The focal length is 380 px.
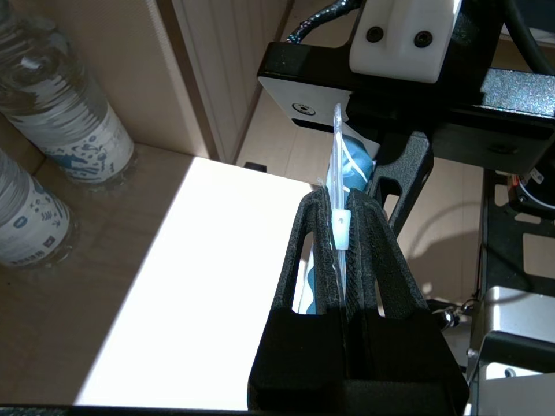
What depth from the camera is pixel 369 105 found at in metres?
0.162

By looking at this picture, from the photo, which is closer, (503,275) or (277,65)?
(277,65)

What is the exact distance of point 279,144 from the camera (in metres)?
1.535

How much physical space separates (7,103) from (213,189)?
172 millimetres

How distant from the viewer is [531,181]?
0.430m

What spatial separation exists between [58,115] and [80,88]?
0.026 metres

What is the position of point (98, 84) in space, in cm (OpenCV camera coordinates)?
(-15.4, -10.7, 33.7)

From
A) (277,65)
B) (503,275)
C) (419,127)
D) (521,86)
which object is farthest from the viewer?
(503,275)

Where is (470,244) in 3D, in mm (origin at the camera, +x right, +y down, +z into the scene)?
(609, 114, 1144)

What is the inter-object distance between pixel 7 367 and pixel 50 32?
0.256 metres

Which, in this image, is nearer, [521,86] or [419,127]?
[521,86]

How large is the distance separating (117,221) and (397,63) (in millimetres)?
305

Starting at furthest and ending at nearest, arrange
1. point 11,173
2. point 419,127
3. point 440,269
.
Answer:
point 440,269 → point 11,173 → point 419,127

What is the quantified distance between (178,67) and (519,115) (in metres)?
0.246

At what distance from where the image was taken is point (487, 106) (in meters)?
0.137

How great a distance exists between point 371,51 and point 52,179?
35.6 cm

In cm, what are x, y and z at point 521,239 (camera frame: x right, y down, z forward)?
(29.9, 3.8, 43.8)

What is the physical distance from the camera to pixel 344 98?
0.561 ft

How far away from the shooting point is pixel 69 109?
0.297 metres

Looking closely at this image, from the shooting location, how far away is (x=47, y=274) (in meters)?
0.345

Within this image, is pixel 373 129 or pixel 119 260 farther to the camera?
pixel 119 260

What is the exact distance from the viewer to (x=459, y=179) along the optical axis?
1.264 m

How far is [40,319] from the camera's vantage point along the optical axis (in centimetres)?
32.6
